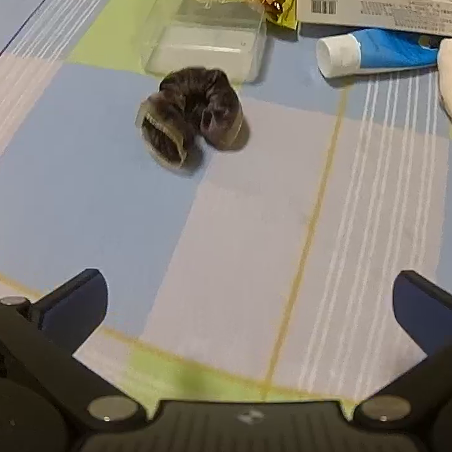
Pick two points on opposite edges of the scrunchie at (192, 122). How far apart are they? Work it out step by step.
Physical size ≈ 6.4 cm
Opposite edges: (142, 135), (238, 97)
Size in the image = sqrt((238 - 142)^2 + (135 - 97)^2) = 103 px
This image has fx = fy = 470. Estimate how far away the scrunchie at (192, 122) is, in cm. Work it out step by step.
Depth = focal length * physical size / size in the image = 470 * 6.4 / 103 = 29.2 cm
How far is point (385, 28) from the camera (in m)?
0.318
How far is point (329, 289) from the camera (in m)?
0.245
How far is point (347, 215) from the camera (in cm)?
26.9
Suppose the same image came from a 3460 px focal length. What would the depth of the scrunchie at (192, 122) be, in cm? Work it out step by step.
Depth = focal length * physical size / size in the image = 3460 * 6.4 / 103 = 215.0 cm
